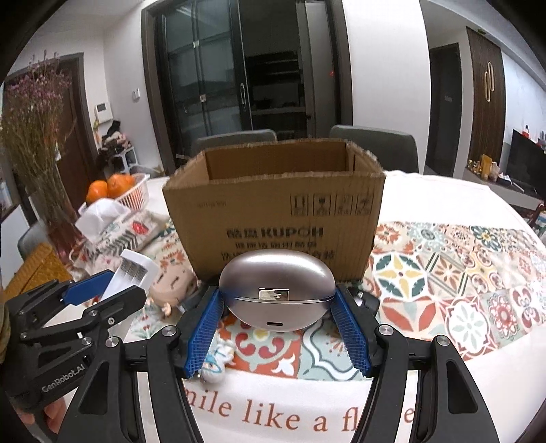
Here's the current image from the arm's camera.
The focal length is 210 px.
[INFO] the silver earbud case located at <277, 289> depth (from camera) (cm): 10.1
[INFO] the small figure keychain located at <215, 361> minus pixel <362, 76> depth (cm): -80.9
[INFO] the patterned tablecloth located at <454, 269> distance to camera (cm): 24.7
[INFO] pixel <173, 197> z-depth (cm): 19.9
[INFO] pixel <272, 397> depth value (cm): 15.8
